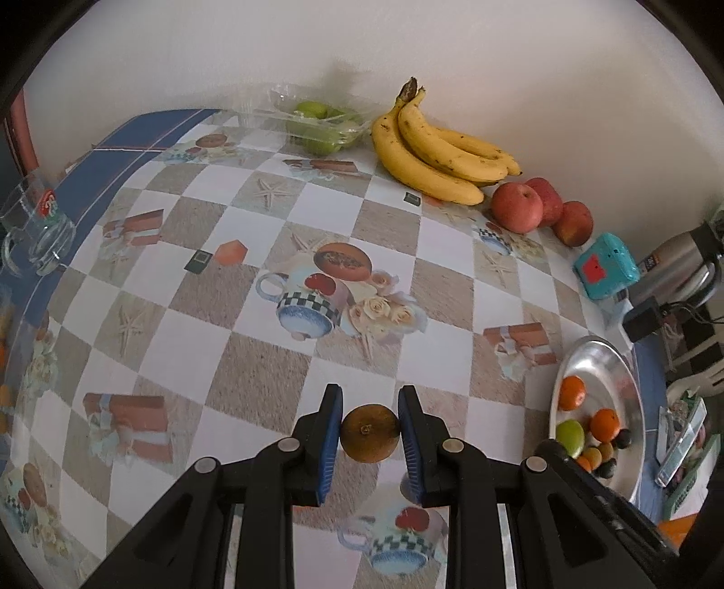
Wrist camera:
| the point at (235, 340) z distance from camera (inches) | 7.7 |
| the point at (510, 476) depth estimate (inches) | 2.6 |
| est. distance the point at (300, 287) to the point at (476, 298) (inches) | 6.7 |
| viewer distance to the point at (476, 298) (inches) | 10.4 |
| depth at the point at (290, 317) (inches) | 8.4 |
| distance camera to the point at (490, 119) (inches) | 12.6 |
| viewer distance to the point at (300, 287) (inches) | 8.9 |
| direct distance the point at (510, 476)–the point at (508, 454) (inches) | 6.8 |
